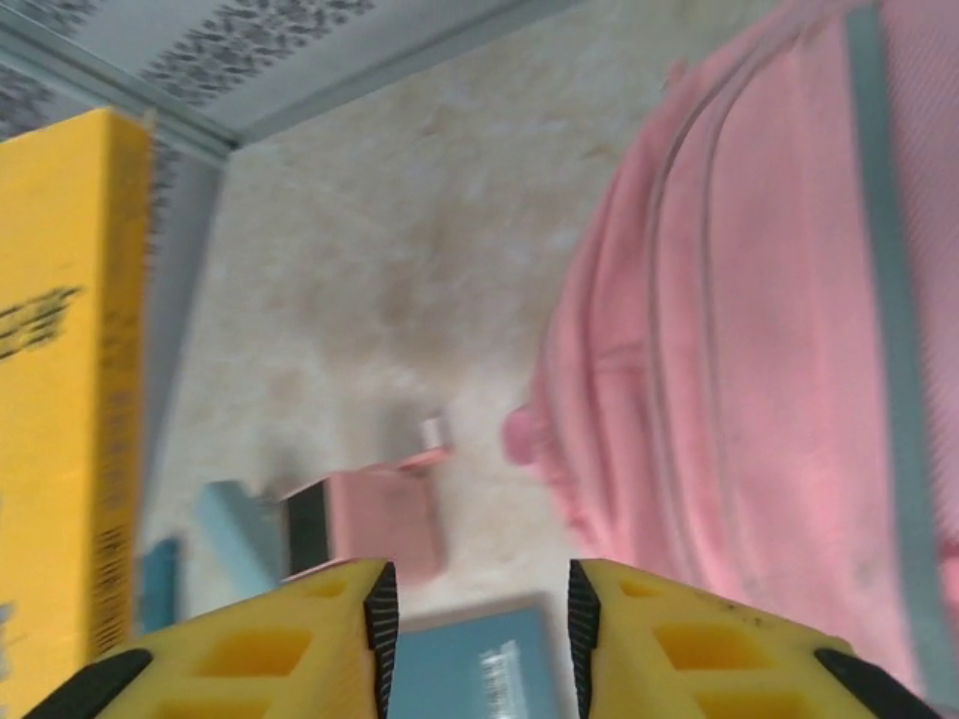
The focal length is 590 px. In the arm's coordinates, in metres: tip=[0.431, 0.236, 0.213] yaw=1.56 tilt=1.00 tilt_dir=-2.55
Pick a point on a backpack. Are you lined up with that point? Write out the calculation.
Backpack: at (737, 426)
Going straight down, the gripper lands at: (761, 569)
Gap right in the image ≈ 0.001 m
Gap up in the image ≈ 0.047 m
Image right, in the arm's axes = (cos(yaw), sin(yaw)) = (cos(1.56), sin(1.56)) = (0.011, 1.000)
Image up, in the arm's axes = (-sin(yaw), cos(yaw)) = (-1.000, 0.011)
Move = gap right × image right + gap up × image up = 0.001 × (0.011, 1.000) + 0.047 × (-1.000, 0.011) = (-0.047, 0.002) m
Goal = tip + move = (0.431, 0.236) + (-0.047, 0.002) = (0.384, 0.238) m
Length of the move = √((-0.047)² + 0.002²) = 0.047 m
Lined up (within 0.02 m)? 0.047 ≥ 0.02, so no
